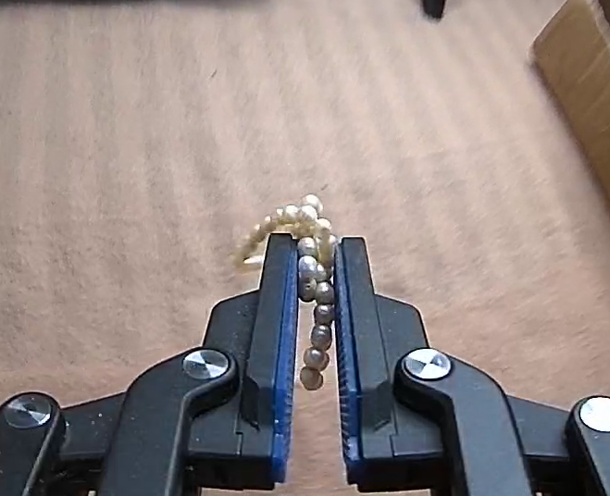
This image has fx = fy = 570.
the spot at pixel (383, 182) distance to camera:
25.0cm.
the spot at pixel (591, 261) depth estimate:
25.8cm.
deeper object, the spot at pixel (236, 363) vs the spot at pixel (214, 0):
The spot at pixel (214, 0).
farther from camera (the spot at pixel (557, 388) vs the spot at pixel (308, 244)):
The spot at pixel (557, 388).
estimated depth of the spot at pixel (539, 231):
25.8cm.
